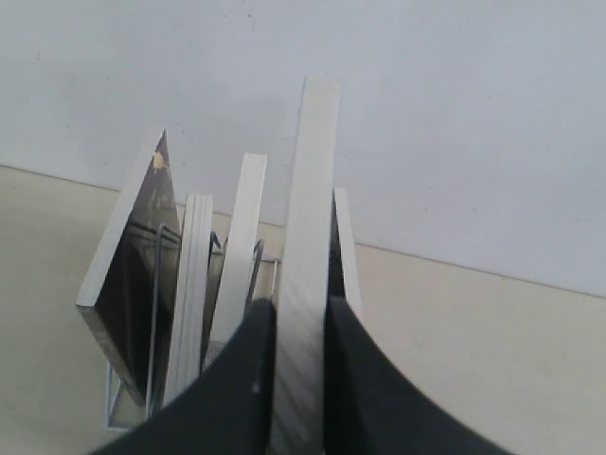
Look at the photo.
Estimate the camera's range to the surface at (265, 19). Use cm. 35.9
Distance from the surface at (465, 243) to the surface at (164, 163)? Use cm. 35.4
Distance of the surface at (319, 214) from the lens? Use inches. 4.8
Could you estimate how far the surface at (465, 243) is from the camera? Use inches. 21.3
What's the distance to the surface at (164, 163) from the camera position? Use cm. 36.3
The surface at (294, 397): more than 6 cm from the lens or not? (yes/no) yes
